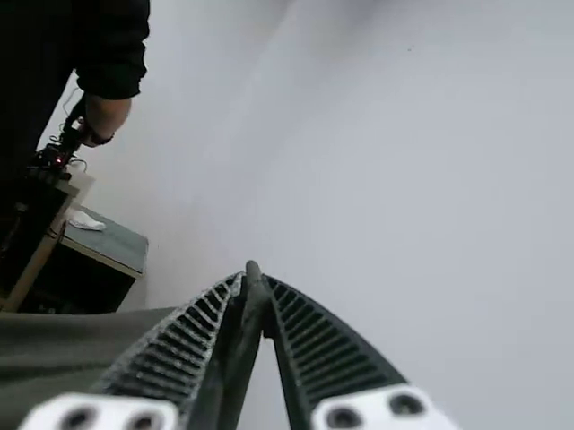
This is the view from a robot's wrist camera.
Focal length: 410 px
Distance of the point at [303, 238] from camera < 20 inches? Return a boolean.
False

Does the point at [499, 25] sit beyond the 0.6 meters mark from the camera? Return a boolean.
True

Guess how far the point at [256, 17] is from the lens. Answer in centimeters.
Roughly 156.1 centimeters.

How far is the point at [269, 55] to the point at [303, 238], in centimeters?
Roughly 85.9 centimeters.

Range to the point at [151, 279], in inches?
Roughly 61.3 inches.

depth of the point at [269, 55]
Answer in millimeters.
Roughly 1540 millimeters.

